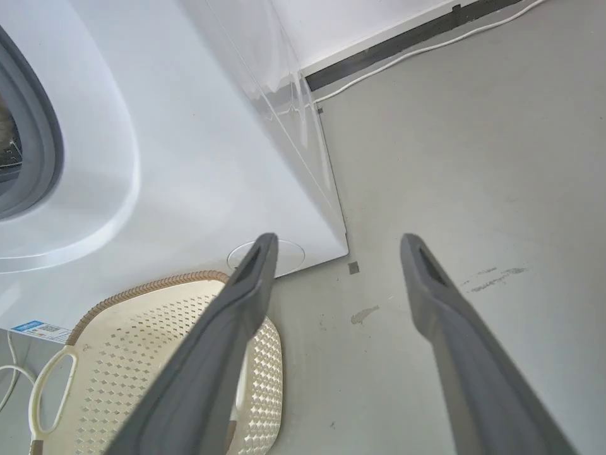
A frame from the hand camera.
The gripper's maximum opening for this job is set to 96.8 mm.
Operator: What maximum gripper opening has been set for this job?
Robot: The maximum gripper opening is set to 96.8 mm.
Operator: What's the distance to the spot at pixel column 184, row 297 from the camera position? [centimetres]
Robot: 47.1
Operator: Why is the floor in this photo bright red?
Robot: The floor is grey, not red.
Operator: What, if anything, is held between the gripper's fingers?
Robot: The gripper is not holding anything between its fingers.
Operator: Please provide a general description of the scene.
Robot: A white front-loading machine with a round door stands on a grey floor, with a cream perforated basket in front of it. Two grey gripper fingers extend into the view from the bottom, and a white cable runs along the dark strip at the base of the wall.
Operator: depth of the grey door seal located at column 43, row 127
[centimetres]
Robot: 28.7
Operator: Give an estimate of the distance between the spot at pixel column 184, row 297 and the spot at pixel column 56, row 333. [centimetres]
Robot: 32.9
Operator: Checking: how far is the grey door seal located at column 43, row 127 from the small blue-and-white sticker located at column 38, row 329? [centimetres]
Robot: 46.8
